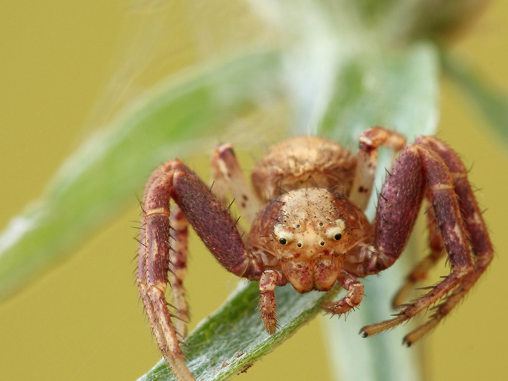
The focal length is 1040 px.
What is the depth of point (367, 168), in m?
0.050
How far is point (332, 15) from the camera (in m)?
0.056
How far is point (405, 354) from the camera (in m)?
0.050
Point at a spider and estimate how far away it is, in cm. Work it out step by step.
Pixel: (310, 229)
Endpoints: (140, 248), (477, 210)
Span in the image = sqrt((477 - 140)^2 + (248 - 210)^2) = 339 px
Actual span ≈ 1.5 cm
Depth = focal length * actual span / span in the image = 1040 * 1.5 / 339 = 4.6 cm
